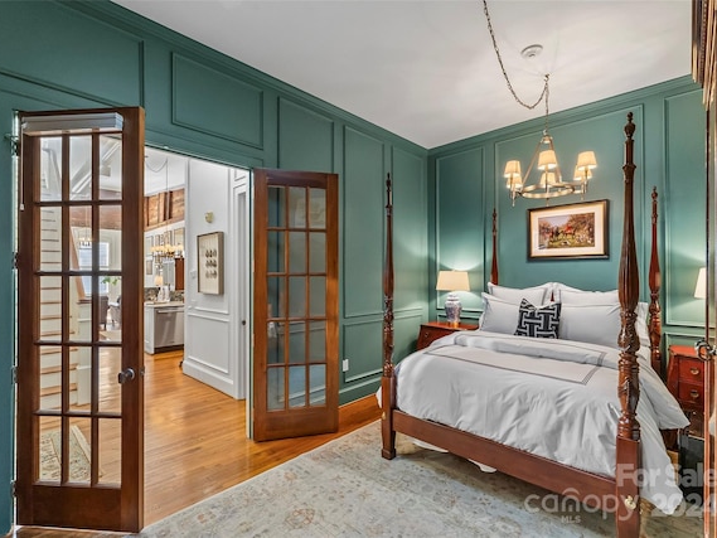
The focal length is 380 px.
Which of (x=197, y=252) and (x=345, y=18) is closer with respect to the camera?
(x=345, y=18)

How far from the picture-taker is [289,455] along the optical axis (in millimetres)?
2784

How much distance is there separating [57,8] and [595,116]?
439 centimetres

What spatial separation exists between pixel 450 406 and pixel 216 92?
2779mm

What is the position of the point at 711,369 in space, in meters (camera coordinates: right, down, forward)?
(1.23, 0.35, 1.37)

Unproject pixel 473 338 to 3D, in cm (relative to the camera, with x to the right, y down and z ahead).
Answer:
(93, 57, 311)

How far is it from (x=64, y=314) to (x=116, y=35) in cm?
171

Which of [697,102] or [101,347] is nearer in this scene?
[101,347]

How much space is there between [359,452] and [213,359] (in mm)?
2360

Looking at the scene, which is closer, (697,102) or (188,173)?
(697,102)

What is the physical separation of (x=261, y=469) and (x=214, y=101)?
8.76ft

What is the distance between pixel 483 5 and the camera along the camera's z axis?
2355mm

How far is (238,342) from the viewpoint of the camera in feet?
13.0

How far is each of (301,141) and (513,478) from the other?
3.14 meters

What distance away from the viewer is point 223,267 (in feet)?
14.1

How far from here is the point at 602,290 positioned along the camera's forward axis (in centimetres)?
378

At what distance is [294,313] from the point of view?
3.20 m

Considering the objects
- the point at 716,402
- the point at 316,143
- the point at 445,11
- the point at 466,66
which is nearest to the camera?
the point at 716,402

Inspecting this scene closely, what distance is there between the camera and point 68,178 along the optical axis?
6.46ft

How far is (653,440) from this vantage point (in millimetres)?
1855

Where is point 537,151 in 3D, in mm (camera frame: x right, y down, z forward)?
(1851, -1217, 3990)

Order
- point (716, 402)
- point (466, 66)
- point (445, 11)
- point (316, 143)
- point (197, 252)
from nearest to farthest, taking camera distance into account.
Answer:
1. point (716, 402)
2. point (445, 11)
3. point (466, 66)
4. point (316, 143)
5. point (197, 252)

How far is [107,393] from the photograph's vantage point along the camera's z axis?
196 centimetres
